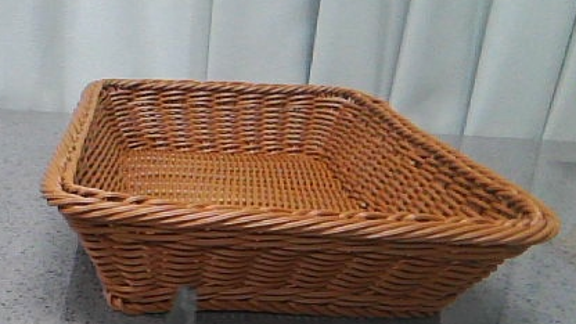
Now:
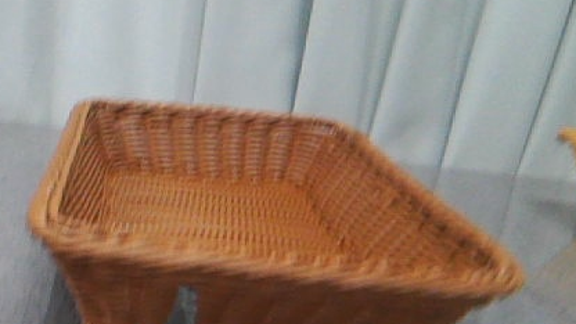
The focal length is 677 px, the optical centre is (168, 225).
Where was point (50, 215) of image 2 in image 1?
[65, 185]
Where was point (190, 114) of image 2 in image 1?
[204, 90]
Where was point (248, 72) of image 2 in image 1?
[260, 48]
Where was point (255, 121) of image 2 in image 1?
[270, 94]
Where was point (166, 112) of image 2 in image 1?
[180, 89]
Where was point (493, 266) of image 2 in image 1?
[526, 214]
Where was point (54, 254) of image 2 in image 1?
[72, 216]
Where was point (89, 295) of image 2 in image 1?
[109, 259]
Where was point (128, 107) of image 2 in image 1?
[140, 85]
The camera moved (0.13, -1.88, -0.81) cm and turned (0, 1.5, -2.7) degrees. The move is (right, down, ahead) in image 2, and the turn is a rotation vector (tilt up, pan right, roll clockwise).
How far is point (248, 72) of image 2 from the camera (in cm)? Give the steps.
Same point in image 1: (260, 48)
Lens distortion: small
Corrected for the turn = (260, 48) rotated by (0, -1.5, 2.7) degrees = (250, 53)
Shift in y = 53 - 72 = -19 px
Pixels from centre = 53 - 225 = -172 px
Depth = (focal length * move down - pixels from centre * move ahead) / shift = (677 * (-1.88) - (-172) * (-0.81)) / (-19) = (-1272.76 - 139.32) / (-19) = -1412.08 / (-19) = 74.3 cm
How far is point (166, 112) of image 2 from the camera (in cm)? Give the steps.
Same point in image 1: (180, 89)
Lens distortion: small
Corrected for the turn = (180, 89) rotated by (0, -1.5, 2.7) degrees = (169, 89)
Shift in y = 89 - 112 = -23 px
Pixels from centre = 89 - 225 = -136 px
Depth = (focal length * move down - pixels from centre * move ahead) / shift = (677 * (-1.88) - (-136) * (-0.81)) / (-23) = (-1272.76 - 110.16) / (-23) = -1382.92 / (-23) = 60.1 cm
